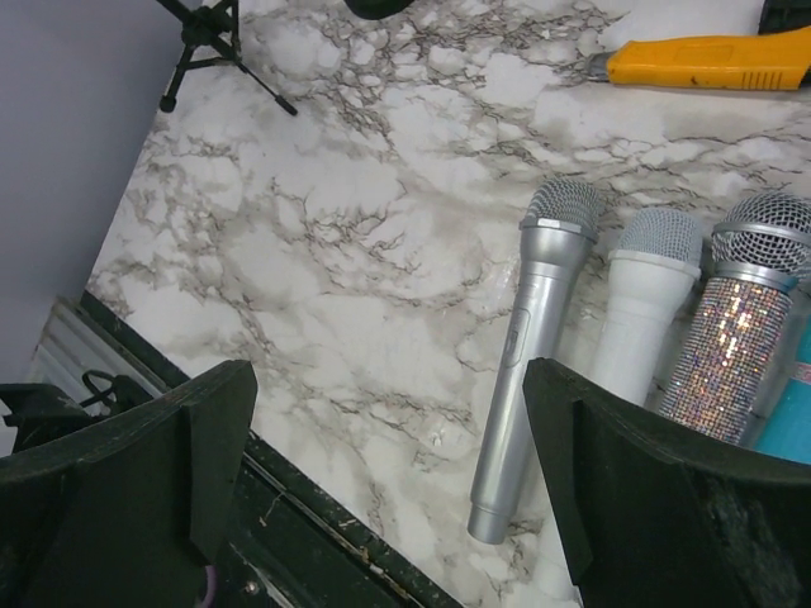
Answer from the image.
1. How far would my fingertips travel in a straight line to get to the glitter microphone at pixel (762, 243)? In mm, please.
214 mm
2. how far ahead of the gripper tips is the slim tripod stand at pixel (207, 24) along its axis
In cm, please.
38.8 cm
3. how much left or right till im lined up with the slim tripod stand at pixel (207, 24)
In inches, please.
left: 6.6 in
